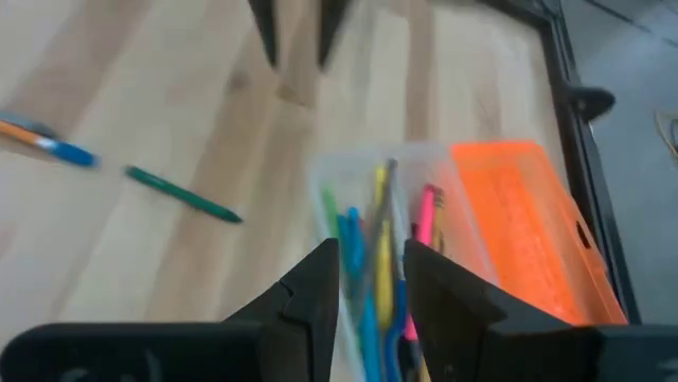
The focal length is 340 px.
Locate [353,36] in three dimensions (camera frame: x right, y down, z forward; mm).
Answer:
(15, -176, 384)

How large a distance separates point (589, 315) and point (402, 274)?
21.1 cm

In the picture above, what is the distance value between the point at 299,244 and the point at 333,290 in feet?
0.63

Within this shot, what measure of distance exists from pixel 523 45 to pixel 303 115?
38.0cm

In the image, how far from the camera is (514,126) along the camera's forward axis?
0.42 m

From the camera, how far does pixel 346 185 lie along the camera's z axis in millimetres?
303

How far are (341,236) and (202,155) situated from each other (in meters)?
0.13

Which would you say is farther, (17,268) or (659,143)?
(659,143)

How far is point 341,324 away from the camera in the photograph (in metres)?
0.25

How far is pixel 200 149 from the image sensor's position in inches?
10.79

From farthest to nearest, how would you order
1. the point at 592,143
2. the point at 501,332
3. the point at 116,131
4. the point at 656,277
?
the point at 656,277
the point at 592,143
the point at 116,131
the point at 501,332

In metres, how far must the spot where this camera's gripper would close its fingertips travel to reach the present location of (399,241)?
0.18

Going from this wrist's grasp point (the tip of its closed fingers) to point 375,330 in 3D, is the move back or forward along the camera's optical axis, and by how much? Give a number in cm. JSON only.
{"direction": "forward", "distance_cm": 14.1}

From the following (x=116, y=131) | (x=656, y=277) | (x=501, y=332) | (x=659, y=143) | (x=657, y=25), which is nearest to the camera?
(x=501, y=332)

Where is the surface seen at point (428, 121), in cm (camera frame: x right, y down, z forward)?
(9.6, -7.8, 37.2)

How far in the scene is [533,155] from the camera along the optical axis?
365 mm

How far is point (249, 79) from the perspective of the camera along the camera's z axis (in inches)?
12.42

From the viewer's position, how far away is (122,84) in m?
0.27

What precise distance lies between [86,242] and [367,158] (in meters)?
0.23

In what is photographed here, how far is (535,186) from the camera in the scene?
1.206ft

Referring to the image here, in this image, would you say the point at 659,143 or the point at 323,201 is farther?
the point at 659,143

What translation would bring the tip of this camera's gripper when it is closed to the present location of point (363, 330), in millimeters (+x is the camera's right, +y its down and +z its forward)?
(7, 80, 140)

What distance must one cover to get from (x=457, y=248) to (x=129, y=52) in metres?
0.33

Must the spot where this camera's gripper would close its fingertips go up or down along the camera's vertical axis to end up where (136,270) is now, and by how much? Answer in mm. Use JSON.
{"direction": "down", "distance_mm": 32}

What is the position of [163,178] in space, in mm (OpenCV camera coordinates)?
(-131, -11, 255)

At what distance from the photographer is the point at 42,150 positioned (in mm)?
235

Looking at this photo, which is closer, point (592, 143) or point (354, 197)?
point (354, 197)
